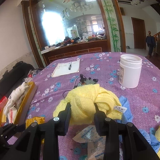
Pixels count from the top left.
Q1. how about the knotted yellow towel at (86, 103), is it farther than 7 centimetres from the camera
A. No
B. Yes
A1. B.

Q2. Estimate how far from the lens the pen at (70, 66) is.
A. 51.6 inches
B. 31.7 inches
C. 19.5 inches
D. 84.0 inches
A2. C.

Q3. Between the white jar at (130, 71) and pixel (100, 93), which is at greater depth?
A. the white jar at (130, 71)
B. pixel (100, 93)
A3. A.

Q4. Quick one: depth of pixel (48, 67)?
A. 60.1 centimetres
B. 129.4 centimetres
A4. A.

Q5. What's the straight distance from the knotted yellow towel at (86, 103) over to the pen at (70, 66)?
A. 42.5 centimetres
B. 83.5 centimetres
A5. A.

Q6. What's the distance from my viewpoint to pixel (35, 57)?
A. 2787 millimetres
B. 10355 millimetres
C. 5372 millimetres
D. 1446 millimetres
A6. D.

